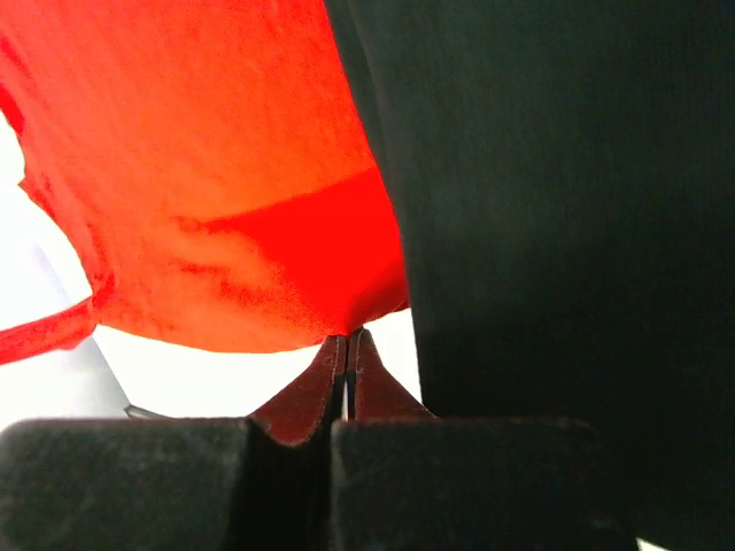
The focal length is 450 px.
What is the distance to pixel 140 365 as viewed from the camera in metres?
0.626

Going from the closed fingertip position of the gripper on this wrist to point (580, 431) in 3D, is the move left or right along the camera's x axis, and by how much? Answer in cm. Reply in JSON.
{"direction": "right", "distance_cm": 2.2}

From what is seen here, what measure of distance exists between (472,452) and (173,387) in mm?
599

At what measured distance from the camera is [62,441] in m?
0.033

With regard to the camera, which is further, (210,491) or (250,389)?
(250,389)

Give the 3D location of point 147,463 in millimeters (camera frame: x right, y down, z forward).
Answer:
(-16, 13, 32)

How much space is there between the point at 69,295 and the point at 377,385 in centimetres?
78.8

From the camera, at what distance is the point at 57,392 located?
2.452 ft

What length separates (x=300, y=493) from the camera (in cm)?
5.3

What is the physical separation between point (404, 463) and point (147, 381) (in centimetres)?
69.5

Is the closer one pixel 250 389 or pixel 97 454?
pixel 97 454

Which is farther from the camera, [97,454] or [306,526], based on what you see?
[306,526]

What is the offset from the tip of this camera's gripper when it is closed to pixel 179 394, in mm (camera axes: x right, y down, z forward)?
(-232, 125, 409)

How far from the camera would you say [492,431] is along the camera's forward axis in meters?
0.033

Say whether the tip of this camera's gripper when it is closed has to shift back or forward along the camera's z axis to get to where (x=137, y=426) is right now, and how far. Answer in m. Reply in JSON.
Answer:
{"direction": "back", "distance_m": 0.115}

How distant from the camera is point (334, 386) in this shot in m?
0.096

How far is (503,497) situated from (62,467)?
0.031 meters

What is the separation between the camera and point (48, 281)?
72.2cm

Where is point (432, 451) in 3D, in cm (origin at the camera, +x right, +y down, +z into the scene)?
(0.4, 1.2, 3.2)

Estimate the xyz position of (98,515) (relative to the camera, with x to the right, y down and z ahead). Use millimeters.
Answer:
(-18, 16, 30)

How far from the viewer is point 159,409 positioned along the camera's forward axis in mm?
660

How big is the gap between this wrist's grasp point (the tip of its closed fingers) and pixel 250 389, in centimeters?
28.8

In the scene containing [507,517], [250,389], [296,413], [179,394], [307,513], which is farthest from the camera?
[179,394]

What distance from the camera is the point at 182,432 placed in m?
0.033

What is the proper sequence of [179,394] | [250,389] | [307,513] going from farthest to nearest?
[179,394] → [250,389] → [307,513]
